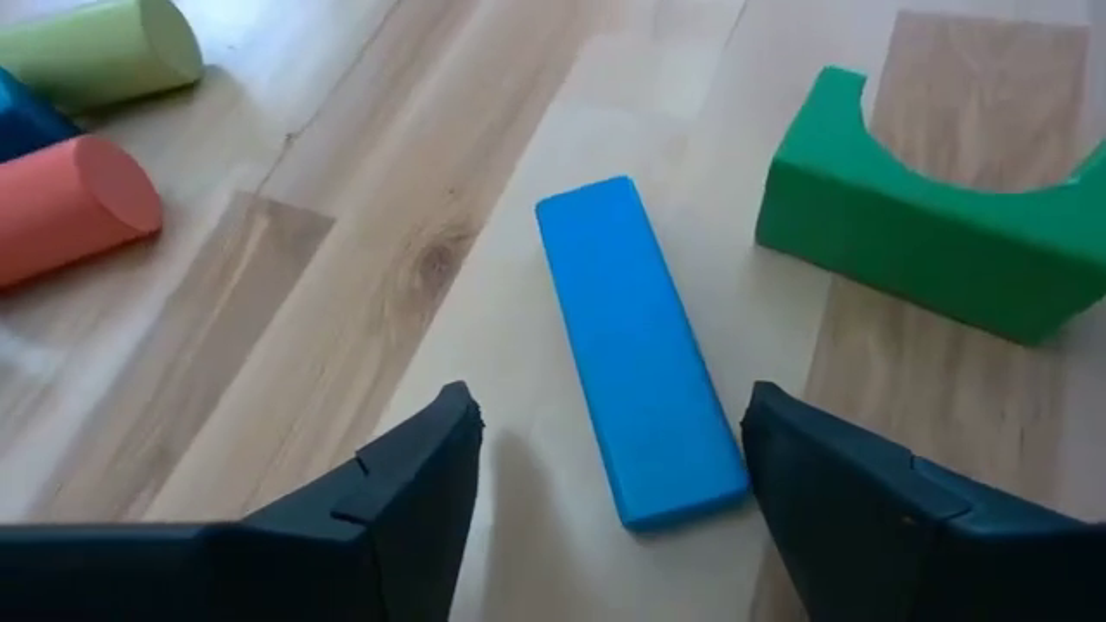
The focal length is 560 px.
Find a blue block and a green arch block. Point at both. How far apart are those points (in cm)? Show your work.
Blue block: at (678, 476), depth ≈ 10.1 cm
Green arch block: at (992, 258), depth ≈ 10.2 cm
Offset in the image plane ≈ 7.1 cm
Depth offset = 10.2 - 10.1 = 0.1 cm
Total distance = sqrt(offset in the image plane^2 + depth offset^2) = sqrt(7.1^2 + 0.1^2) = 7.1 cm
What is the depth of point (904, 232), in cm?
10.9
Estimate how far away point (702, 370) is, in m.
0.108
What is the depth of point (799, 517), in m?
0.084
